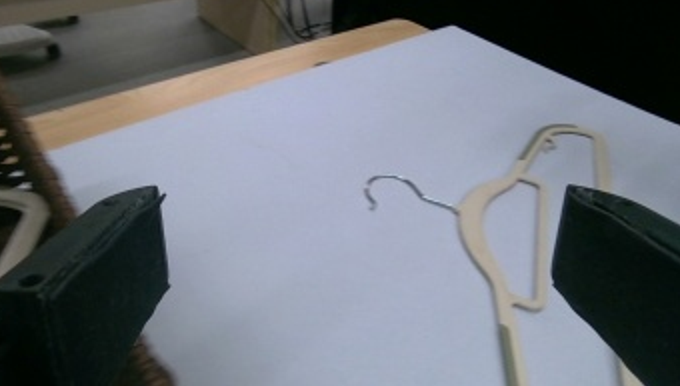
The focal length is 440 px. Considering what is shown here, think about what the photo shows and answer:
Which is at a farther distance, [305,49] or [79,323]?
[305,49]

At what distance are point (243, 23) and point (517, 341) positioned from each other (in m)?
1.83

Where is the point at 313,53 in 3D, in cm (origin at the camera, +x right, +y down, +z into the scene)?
(-3.9, -19.8, 60.6)

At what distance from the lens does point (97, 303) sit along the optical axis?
67mm

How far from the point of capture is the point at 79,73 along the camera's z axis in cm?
156.1

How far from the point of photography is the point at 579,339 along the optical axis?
0.30 metres

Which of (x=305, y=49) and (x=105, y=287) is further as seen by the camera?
(x=305, y=49)

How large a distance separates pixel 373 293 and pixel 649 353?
235mm

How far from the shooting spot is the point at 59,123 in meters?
0.42

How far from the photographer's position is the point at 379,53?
0.59 meters

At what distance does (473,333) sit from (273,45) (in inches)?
67.07

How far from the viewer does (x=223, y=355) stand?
25.6 centimetres

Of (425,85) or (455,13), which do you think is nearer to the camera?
(425,85)

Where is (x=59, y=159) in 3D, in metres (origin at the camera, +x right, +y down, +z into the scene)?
(-0.244, -0.029, 0.360)

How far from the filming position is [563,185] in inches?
16.68

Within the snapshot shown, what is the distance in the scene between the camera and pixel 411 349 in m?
0.28

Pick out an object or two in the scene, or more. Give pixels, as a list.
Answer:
- hanger (499, 271)

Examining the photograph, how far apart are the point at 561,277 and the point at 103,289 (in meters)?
0.09
